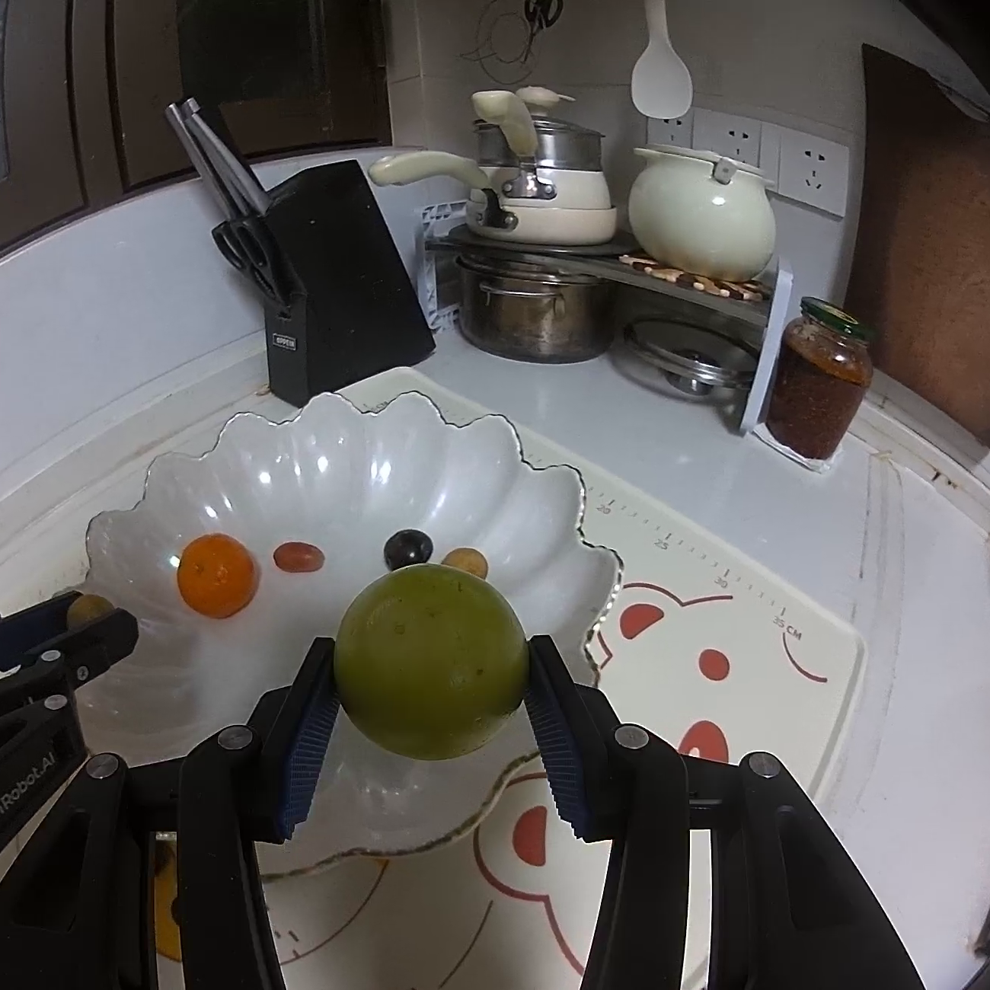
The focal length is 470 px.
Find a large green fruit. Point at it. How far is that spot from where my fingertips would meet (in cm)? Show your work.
Where the fingertips would meet: pixel (434, 653), depth ~ 12.9 cm
Large green fruit: pixel (430, 661), depth ~ 9.2 cm
Ahead = object depth - fingertip depth = 9.2 - 12.9 = -3.7 cm
Right of the fingertips ~ -0.1 cm
Down from the fingertips ~ -0.9 cm
Total distance = sqrt(ahead**2 + right**2 + down**2) = sqrt((-3.7)**2 + (-0.1)**2 + (-0.9)**2) = 3.8 cm
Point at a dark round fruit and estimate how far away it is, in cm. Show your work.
Position in the image: (407, 547)
Edges: (383, 554), (432, 542)
Apparent span = sqrt((432 - 383)**2 + (554 - 542)**2) = 50 px
True span ~ 2.8 cm
Depth = focal length * true span / apparent span = 470 * 2.8 / 50 = 26.3 cm
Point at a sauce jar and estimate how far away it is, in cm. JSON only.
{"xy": [817, 381], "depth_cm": 29.9}
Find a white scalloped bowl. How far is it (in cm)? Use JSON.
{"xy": [349, 427], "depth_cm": 30.6}
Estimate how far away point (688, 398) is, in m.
0.44
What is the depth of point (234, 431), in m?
0.30
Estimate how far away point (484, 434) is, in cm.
27.7
